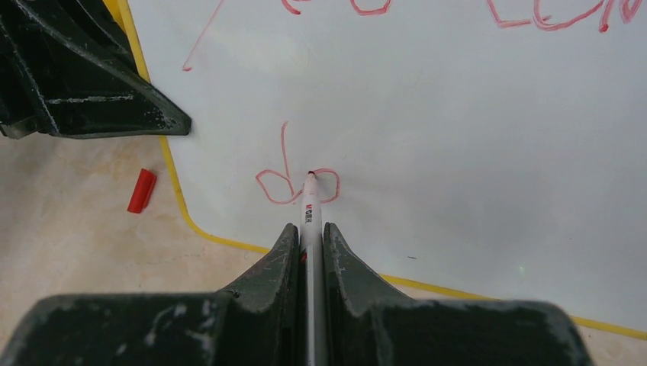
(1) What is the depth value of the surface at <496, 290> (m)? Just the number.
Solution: 0.221
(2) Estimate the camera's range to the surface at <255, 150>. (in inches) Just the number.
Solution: 8.1
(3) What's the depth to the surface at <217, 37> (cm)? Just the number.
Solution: 17.1
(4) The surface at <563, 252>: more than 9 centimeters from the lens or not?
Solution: yes
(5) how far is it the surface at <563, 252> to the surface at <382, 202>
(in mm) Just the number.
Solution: 109
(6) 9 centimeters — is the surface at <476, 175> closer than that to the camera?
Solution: no
